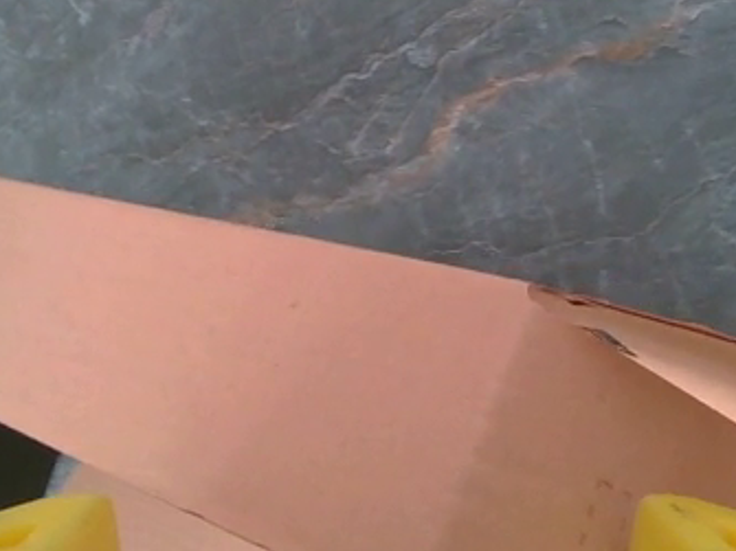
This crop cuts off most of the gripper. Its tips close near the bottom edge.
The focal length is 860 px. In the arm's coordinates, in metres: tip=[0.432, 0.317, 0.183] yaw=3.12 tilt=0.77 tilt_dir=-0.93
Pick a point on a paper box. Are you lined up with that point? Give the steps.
Paper box: at (422, 431)
Spot straight below the gripper: (374, 533)
Offset right in the picture ≈ 0.005 m
Offset up in the picture ≈ 0.011 m
Picture right, in the arm's axes = (cos(yaw), sin(yaw)) = (cos(3.12), sin(3.12)) = (-1.000, 0.022)
Picture up, in the arm's axes = (-sin(yaw), cos(yaw)) = (-0.022, -1.000)
Move = offset right · picture right + offset up · picture up = 0.005 · (-1.000, 0.022) + 0.011 · (-0.022, -1.000) = (-0.005, -0.011) m
New position = tip + move = (0.432, 0.317) + (-0.005, -0.011) = (0.427, 0.306) m
Length of the move = √((-0.005)² + (-0.011)²) = 0.012 m
Lined up (within 0.02 m)? 0.012 < 0.02, so yes
